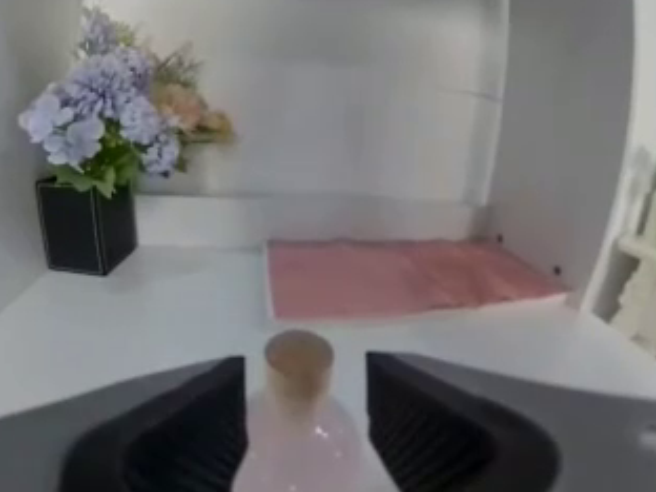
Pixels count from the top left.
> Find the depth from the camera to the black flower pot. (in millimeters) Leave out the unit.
329
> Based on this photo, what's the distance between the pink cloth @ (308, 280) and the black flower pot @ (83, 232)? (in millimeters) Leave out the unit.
269
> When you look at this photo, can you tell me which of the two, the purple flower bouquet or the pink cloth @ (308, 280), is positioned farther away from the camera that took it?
pink cloth
